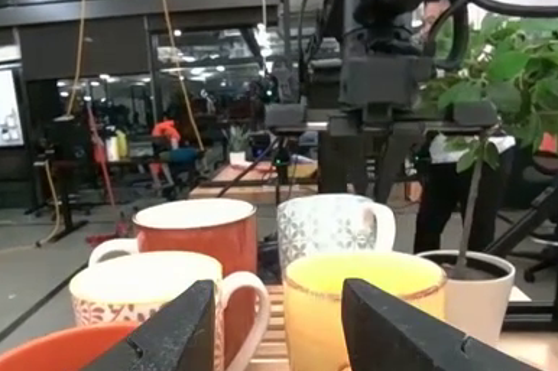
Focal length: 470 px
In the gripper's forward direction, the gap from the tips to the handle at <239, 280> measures 161 millimetres.
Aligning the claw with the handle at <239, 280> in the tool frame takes 9 millimetres to the left and 78 millimetres down.
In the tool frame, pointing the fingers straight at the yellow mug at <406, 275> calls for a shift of 88 millimetres to the right and 67 millimetres down.
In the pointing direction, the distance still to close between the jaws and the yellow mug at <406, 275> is 146 millimetres.
